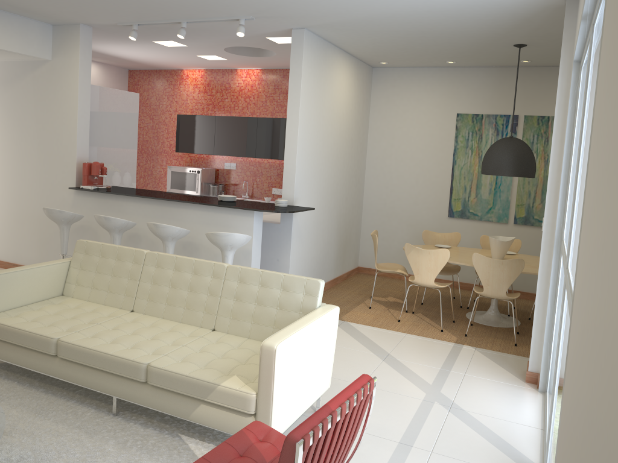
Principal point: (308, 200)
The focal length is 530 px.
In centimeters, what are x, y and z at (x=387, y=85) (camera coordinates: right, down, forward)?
(118, -173, 809)

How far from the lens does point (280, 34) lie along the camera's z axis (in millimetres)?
6336

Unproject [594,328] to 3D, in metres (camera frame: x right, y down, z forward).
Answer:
(0.38, 0.17, 0.71)

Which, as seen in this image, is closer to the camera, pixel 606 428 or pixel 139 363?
pixel 606 428

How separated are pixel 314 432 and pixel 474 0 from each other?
154 inches

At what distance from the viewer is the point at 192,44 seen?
733 cm

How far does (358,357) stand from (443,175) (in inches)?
149

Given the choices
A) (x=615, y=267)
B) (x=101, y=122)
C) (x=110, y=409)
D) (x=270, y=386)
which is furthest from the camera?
(x=101, y=122)

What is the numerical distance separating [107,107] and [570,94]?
5638mm

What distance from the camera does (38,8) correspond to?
5.81 meters

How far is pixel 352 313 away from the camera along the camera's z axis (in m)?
6.23

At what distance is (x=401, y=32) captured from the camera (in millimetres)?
5856

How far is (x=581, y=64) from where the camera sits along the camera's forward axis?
3.94 m

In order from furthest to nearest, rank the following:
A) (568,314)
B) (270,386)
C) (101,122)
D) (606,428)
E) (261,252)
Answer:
1. (101,122)
2. (261,252)
3. (270,386)
4. (568,314)
5. (606,428)

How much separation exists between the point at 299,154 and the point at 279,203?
2.08ft

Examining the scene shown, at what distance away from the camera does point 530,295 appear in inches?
291

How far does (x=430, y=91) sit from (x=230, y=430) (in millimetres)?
6000

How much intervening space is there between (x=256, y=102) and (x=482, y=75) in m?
3.66

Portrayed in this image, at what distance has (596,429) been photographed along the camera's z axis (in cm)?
58

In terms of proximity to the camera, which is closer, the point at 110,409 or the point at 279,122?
the point at 110,409

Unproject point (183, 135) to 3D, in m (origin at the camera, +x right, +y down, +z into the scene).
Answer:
(-2.18, -1.12, 9.27)

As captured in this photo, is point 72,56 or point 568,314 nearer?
point 568,314

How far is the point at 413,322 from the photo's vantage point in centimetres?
603
